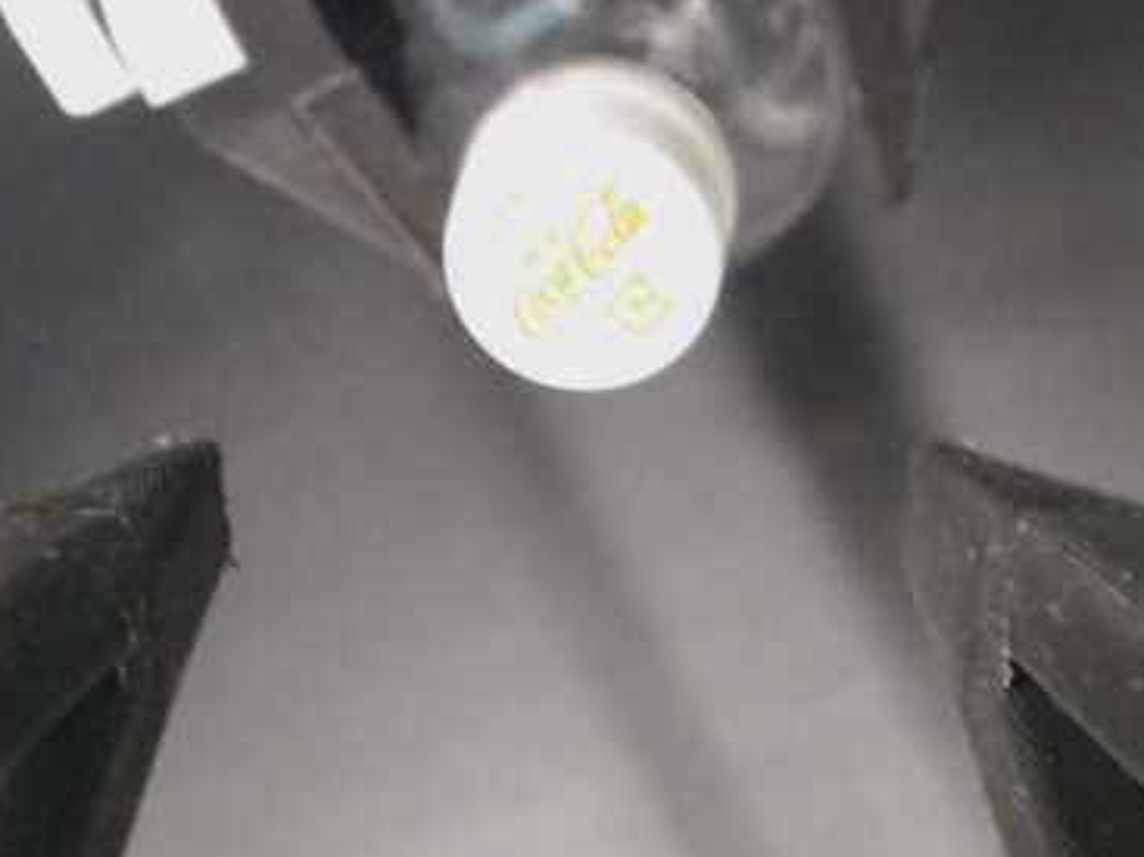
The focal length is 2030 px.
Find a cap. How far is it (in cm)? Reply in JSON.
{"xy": [587, 269], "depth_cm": 21.7}
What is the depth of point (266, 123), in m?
0.288
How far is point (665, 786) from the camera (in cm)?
46.5
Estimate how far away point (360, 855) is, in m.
0.482
